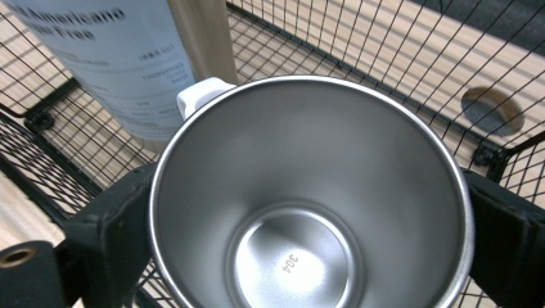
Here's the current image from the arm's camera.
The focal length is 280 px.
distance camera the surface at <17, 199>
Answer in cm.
19.8
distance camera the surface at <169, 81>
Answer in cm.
12.9
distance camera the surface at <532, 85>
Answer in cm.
24.2
